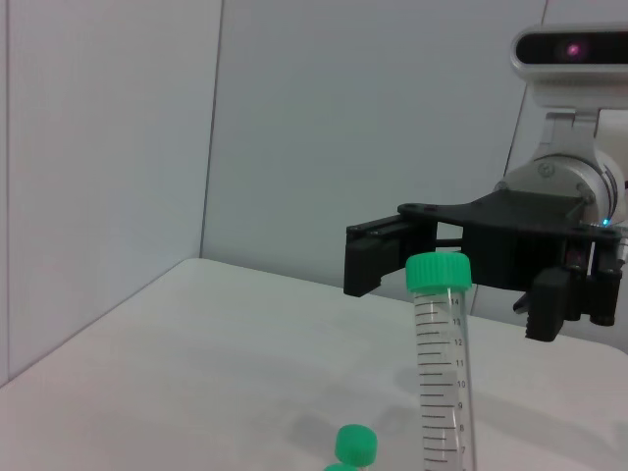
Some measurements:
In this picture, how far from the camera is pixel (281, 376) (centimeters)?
approx. 56 cm
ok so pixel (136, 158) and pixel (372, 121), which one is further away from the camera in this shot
pixel (372, 121)
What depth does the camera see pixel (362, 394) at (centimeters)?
approx. 55 cm
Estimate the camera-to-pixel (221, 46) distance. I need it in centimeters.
approx. 78 cm
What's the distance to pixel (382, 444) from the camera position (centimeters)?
approx. 49 cm
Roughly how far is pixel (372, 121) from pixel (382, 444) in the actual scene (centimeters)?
approx. 42 cm
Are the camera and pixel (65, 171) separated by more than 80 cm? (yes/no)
no
